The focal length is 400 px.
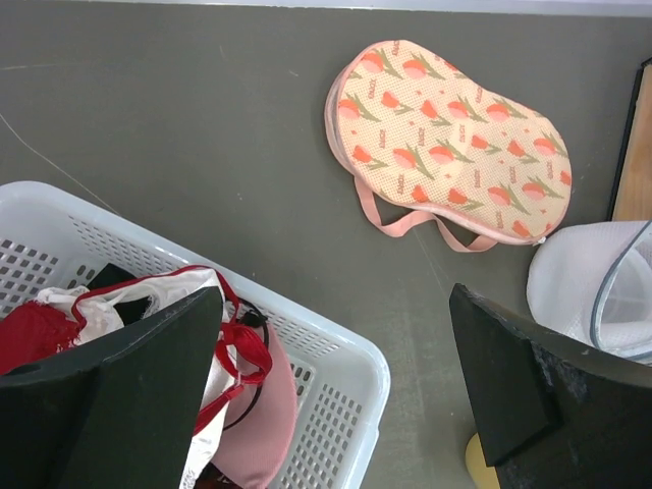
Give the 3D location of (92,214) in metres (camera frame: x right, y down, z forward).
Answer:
(-0.184, -0.024, 0.303)

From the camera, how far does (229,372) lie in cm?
26.2

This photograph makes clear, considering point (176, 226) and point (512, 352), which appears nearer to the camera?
point (512, 352)

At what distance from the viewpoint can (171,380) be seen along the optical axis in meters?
0.106

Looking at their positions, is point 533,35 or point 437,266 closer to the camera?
point 437,266

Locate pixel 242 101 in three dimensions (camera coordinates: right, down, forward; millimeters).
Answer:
(-101, -165, 455)

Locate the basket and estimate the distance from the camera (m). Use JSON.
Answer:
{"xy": [357, 367], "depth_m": 0.343}

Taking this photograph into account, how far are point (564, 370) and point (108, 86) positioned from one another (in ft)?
1.620

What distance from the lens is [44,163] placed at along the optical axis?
1.310 feet

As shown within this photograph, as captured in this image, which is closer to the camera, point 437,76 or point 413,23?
point 437,76

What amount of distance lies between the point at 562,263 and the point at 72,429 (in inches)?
19.15

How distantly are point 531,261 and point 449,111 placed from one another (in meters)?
0.212

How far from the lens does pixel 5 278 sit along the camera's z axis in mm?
330

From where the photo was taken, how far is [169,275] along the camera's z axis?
0.295 meters

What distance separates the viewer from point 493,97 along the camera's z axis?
49.0cm

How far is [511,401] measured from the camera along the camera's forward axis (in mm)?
97

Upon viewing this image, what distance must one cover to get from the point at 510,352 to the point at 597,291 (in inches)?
13.61

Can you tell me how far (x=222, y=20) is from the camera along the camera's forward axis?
46.8 centimetres
